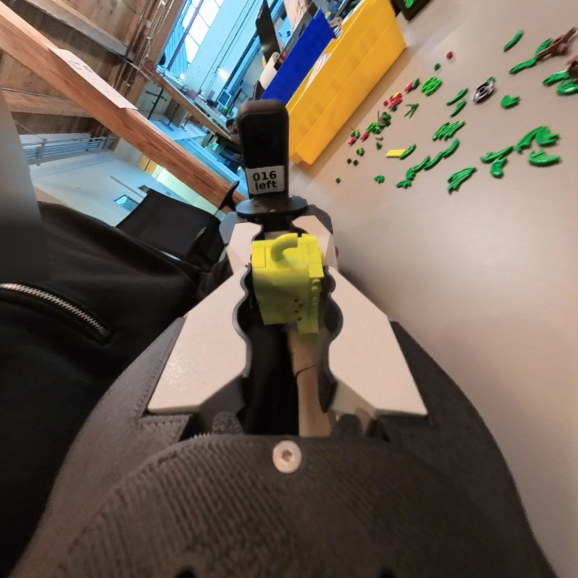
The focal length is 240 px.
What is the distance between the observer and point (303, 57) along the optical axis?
0.744 m

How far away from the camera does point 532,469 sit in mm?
94

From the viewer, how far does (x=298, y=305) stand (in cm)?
15.3

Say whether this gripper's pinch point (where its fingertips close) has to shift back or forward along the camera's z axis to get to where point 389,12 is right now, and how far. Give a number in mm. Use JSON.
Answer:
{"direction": "forward", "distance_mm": 268}

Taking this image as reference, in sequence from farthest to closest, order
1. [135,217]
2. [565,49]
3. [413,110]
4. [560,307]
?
[135,217] > [413,110] > [565,49] > [560,307]

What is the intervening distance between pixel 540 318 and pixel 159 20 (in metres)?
6.658

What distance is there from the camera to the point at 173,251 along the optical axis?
4.266ft

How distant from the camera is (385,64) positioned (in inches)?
18.30

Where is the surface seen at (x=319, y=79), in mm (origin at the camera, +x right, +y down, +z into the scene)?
(58, -394, 457)

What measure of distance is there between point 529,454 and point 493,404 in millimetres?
20

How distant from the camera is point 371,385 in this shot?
0.068 m

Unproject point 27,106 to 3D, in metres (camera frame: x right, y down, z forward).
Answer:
(-3.428, -2.397, 3.183)

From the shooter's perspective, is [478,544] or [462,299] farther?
[462,299]

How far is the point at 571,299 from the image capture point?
110mm

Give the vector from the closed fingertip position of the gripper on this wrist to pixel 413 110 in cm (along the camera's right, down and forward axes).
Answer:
(16.0, -21.4, 15.8)

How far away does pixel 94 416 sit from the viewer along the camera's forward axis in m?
0.060

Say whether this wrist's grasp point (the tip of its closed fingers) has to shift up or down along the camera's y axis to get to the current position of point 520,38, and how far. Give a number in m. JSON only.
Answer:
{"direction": "up", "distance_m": 0.219}

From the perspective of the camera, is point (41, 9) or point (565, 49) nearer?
point (565, 49)

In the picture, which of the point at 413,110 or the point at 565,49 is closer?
the point at 565,49

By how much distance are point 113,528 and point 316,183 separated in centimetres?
49.3

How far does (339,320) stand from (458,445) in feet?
0.166

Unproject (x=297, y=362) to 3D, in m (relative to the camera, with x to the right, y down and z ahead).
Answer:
(0.009, 0.077, 0.256)

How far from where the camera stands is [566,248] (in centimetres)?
12.1

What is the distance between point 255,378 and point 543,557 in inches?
8.14

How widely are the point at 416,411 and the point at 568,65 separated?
0.902 feet

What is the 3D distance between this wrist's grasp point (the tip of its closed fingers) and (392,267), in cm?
10.1

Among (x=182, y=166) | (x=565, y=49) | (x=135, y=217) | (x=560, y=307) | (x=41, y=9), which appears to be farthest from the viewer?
(x=41, y=9)
